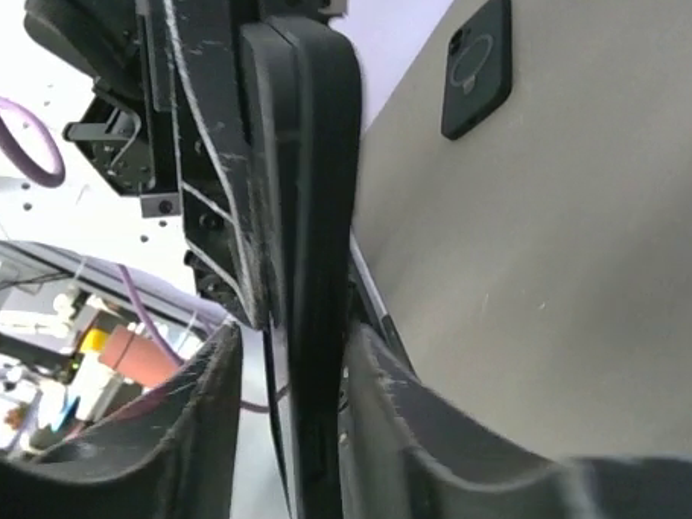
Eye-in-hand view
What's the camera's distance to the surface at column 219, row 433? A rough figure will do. It's about 0.09 metres away.
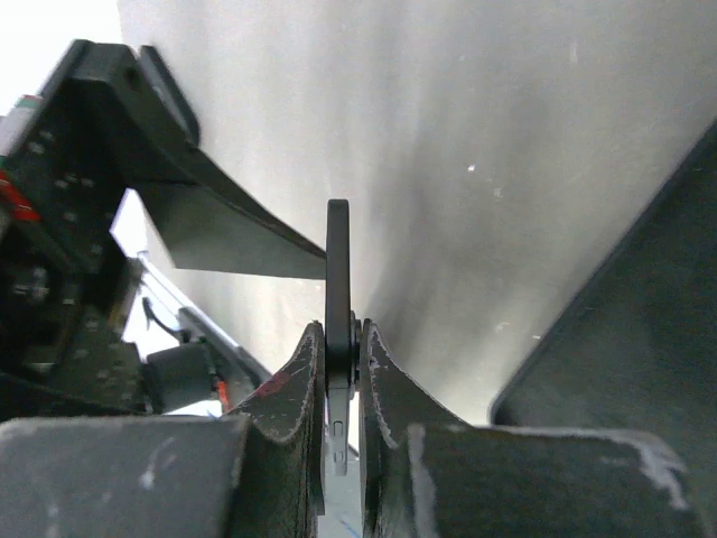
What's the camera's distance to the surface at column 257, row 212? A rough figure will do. It's about 0.18 metres away.
